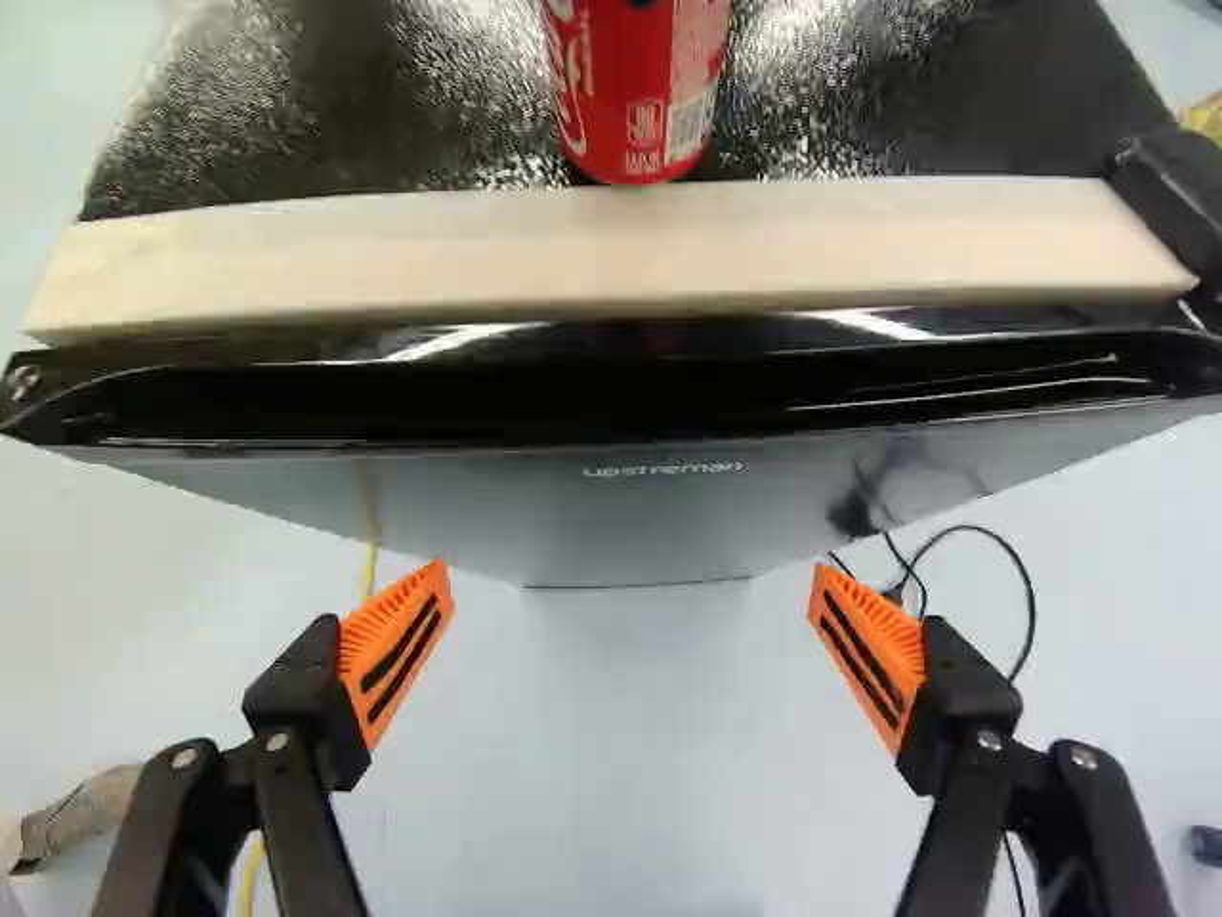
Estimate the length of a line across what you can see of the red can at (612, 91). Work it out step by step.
True size ≈ 5.5 cm
Edges: (554, 91), (716, 91)
Size in the image = 716 − 554 = 162 px
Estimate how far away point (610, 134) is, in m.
0.155
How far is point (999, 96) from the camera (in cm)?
18.9
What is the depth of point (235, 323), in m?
0.158
